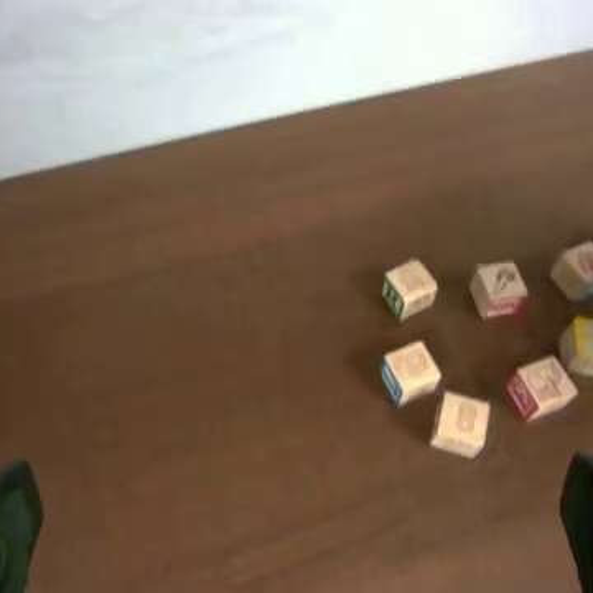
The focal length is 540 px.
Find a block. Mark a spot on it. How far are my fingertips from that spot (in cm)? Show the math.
Where the fingertips would meet: pixel (299, 487), depth: about 9.5 cm
Block: pixel (462, 419), depth: about 35.4 cm
Forward = object depth - fingertip depth = 35.4 - 9.5 = 25.9 cm
Right of the fingertips: about 10.5 cm
Down from the fingertips: about 4.7 cm
Distance = sqrt(forward^2 + right^2 + down^2) = sqrt(25.9^2 + 10.5^2 + 4.7^2) = 28.3 cm
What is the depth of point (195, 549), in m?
0.344
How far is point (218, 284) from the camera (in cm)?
45.0
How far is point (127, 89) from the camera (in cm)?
47.9
